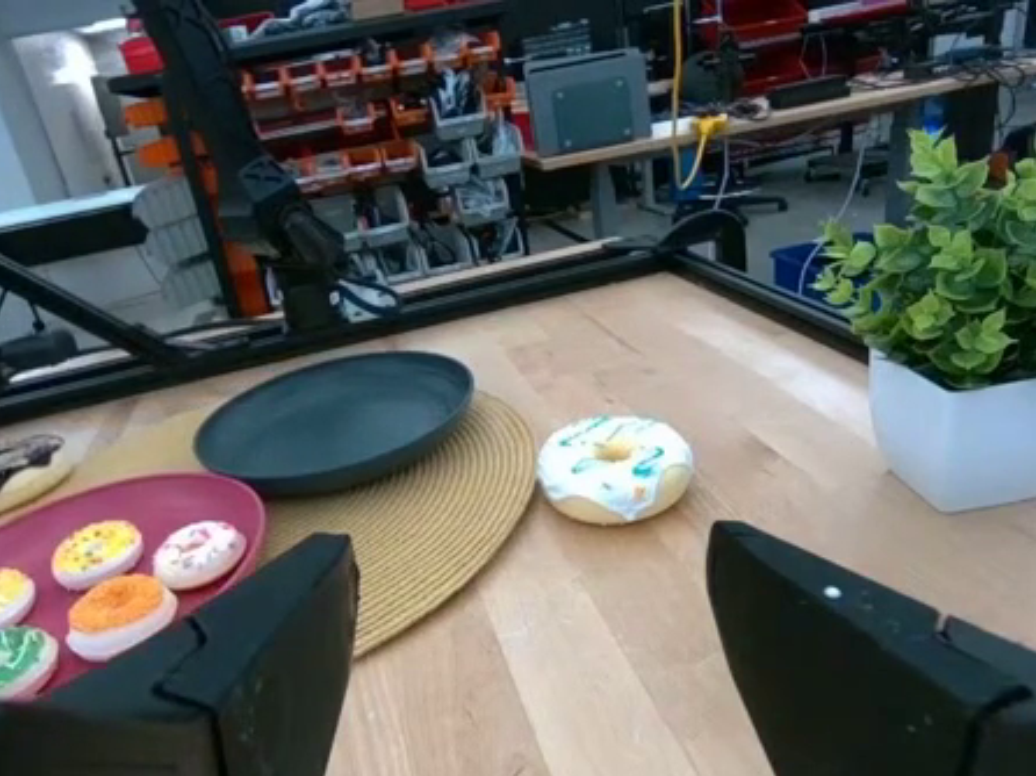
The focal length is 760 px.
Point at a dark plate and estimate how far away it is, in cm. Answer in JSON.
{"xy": [344, 419], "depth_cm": 55.5}
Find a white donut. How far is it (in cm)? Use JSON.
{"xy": [616, 456], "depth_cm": 39.7}
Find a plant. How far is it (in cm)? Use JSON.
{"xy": [974, 291], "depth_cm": 30.9}
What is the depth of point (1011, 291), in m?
0.312
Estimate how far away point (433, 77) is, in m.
2.333
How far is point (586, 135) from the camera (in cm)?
231.9
